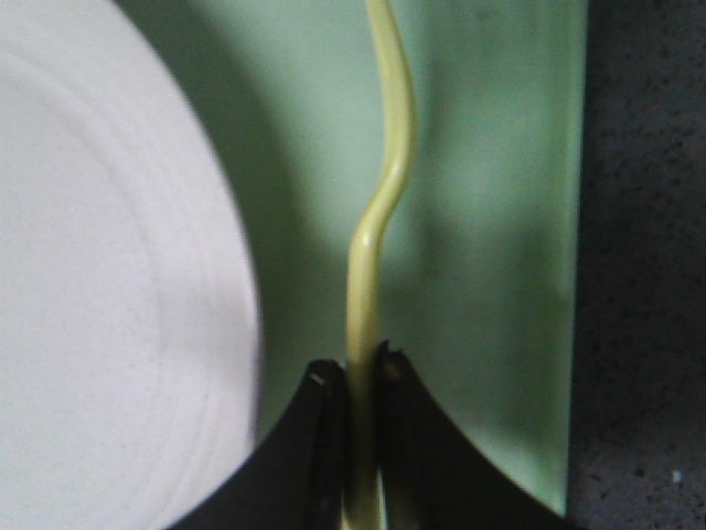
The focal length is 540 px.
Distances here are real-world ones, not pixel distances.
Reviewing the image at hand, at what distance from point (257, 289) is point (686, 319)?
110 millimetres

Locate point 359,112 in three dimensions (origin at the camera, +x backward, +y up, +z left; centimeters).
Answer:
(-14.1, 3.6, -0.2)

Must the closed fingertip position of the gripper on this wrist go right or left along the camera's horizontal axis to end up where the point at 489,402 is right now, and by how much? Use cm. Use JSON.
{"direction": "right", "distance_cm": 3.4}

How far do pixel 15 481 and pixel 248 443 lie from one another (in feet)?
0.300

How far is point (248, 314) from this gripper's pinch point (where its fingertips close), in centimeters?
3.2

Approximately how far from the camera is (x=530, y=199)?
0.447 feet

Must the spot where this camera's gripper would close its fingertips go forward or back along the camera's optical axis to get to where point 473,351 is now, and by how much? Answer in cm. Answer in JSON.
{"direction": "forward", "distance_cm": 2.6}

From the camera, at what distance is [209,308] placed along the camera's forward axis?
0.478 feet

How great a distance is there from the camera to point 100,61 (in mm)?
136

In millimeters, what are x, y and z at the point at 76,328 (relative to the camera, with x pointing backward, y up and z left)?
(-158, -22, 79)

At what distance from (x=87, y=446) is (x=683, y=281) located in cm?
17.0

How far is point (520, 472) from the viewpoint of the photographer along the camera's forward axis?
144 millimetres

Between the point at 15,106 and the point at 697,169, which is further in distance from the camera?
the point at 15,106

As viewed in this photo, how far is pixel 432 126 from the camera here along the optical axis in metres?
0.138

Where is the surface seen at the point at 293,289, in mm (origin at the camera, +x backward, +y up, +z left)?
(-149, -10, 15)

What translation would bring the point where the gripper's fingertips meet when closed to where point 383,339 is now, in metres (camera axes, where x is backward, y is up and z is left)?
(-0.030, 0.008, -0.006)

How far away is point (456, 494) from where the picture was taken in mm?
67

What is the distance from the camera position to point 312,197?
0.476 ft

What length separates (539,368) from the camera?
0.140 meters

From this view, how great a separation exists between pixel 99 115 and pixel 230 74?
0.124 feet

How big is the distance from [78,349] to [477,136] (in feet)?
0.415

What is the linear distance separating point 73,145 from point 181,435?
0.282ft

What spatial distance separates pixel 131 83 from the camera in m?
0.131
